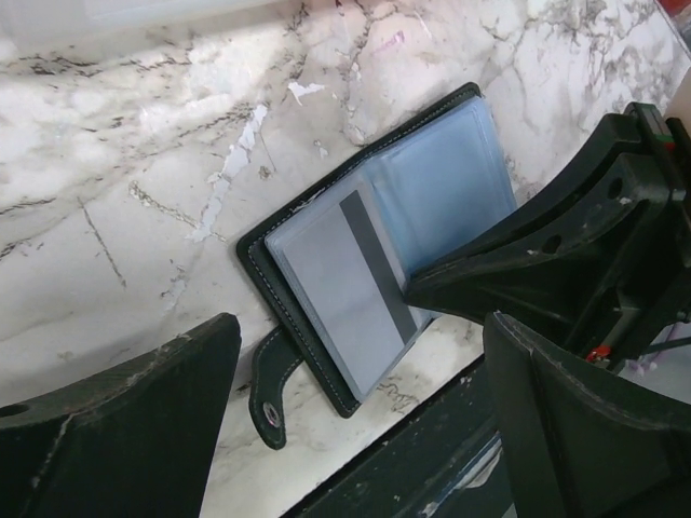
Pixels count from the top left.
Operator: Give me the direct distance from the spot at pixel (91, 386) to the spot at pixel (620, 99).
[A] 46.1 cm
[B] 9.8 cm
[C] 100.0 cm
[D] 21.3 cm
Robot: A
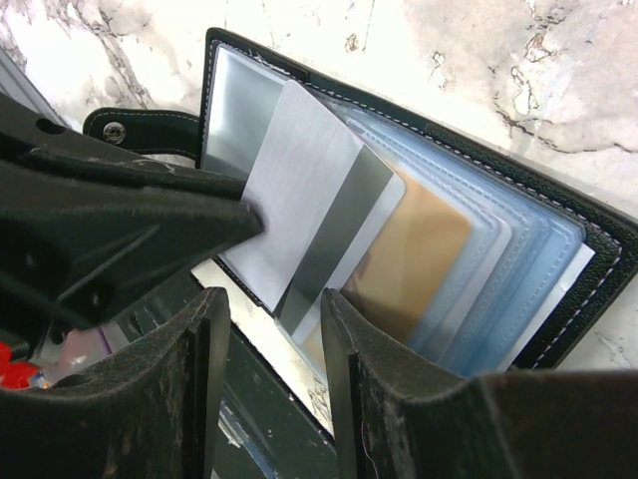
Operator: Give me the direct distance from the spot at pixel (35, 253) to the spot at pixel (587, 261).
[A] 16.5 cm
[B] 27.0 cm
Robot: A
